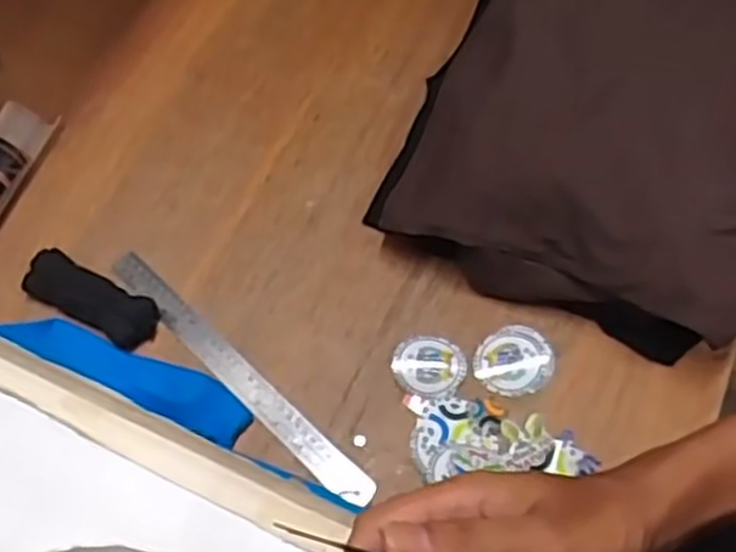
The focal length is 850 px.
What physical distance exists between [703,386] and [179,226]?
20.11 inches

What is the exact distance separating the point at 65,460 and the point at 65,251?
11.41 inches

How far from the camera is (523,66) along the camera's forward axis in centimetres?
80.7

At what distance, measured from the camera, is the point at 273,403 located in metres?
0.750

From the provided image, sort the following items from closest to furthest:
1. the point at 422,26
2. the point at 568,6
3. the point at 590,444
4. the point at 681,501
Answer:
the point at 681,501
the point at 590,444
the point at 568,6
the point at 422,26

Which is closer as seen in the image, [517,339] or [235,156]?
[517,339]

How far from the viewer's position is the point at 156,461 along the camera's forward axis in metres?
0.567

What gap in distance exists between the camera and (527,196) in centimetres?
73.1

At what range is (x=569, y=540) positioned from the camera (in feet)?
1.105

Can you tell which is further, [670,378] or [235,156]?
[235,156]

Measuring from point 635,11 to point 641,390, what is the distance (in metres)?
0.372

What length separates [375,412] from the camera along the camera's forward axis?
750 millimetres

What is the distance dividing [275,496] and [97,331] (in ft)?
0.979

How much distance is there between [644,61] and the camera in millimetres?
817

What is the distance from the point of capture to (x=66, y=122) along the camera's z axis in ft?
2.840

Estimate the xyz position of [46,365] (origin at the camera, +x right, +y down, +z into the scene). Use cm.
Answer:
(-22.9, 6.4, 60.7)

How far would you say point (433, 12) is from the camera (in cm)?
90.5

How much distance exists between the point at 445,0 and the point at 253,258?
35.6 cm

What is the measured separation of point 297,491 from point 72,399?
16.7cm

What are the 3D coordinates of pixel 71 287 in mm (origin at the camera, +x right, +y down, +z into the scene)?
(-272, 11, 779)

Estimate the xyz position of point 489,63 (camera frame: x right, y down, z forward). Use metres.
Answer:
(0.118, -0.206, 0.818)

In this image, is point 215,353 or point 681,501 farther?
point 215,353

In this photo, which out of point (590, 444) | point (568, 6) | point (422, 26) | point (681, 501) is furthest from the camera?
point (422, 26)
